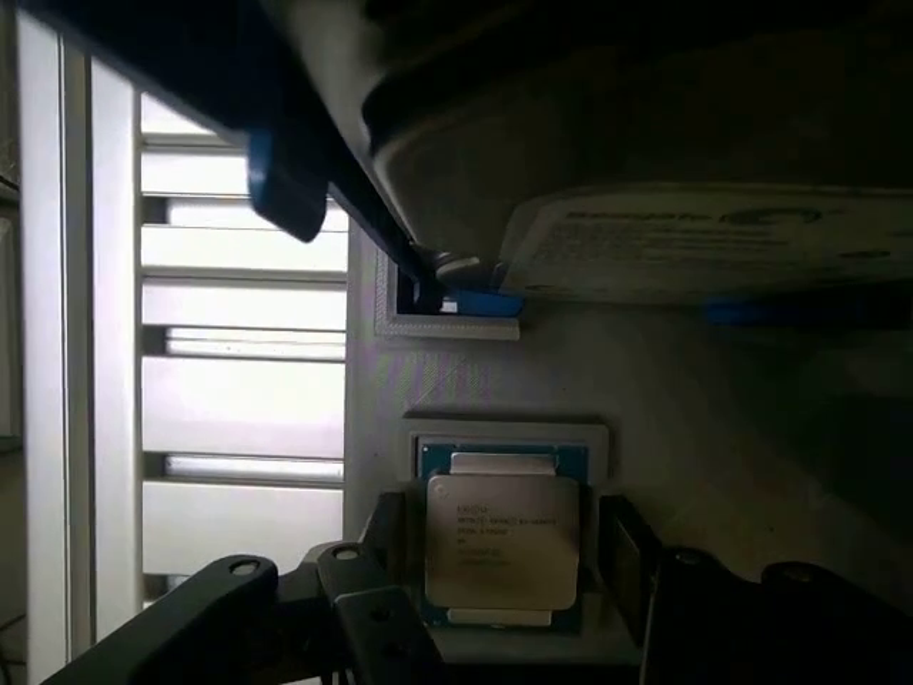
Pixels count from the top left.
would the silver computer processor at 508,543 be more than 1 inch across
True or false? True.
